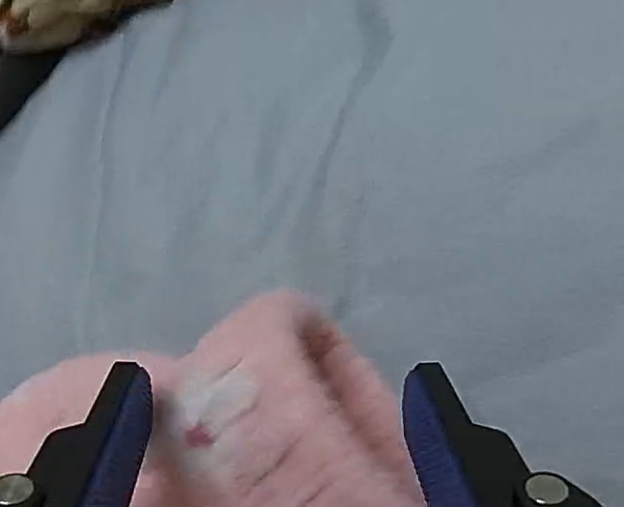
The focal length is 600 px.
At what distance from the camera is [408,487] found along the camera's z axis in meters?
0.106

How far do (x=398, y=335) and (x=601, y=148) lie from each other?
0.238 feet

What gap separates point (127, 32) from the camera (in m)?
0.272

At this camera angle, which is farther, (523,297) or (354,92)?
(354,92)

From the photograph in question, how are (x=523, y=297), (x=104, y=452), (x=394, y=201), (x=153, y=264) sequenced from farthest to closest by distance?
(x=153, y=264) > (x=394, y=201) > (x=523, y=297) > (x=104, y=452)

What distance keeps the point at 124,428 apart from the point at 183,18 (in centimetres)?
21.1

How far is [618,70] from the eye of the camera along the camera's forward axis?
5.75 inches

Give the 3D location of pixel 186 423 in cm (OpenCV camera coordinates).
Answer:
(-2.6, 3.6, 11.9)

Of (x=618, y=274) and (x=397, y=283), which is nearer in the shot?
(x=618, y=274)

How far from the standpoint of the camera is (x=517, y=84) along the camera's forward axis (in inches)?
6.29

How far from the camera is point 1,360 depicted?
0.693 ft

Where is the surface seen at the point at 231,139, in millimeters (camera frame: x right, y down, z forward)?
(-28, -40, 203)

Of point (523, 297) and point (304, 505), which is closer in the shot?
point (304, 505)

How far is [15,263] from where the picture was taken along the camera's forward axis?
23.0 cm

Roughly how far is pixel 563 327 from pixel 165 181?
0.474 ft

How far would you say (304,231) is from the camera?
17.2 centimetres

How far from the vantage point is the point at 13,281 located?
0.744 ft

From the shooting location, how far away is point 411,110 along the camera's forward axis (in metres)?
0.173

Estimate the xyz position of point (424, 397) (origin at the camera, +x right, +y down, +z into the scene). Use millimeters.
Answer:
(21, 26, 104)

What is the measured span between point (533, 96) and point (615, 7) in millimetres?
44

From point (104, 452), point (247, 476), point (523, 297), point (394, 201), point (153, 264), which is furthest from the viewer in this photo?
point (153, 264)

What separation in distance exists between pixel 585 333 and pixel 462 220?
0.146 feet
